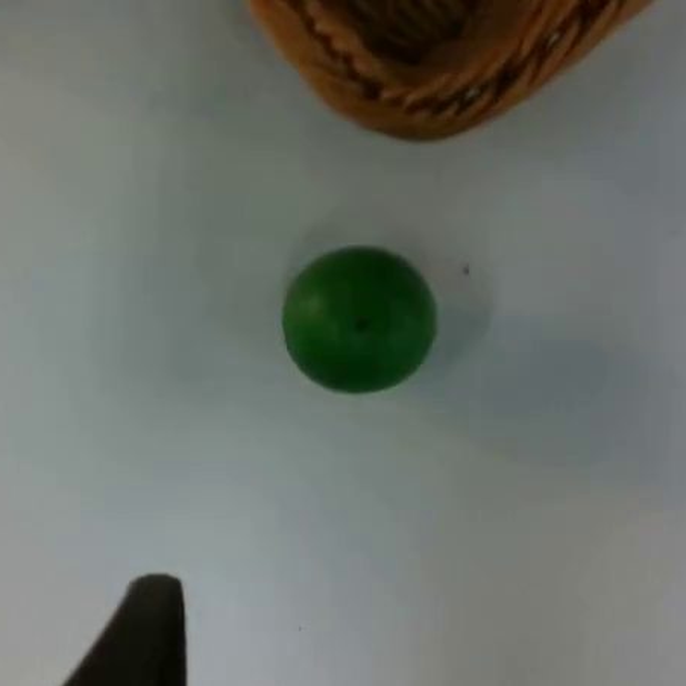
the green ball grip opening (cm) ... 4.3
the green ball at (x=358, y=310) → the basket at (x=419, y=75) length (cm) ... 6.1
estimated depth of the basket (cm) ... 23.2
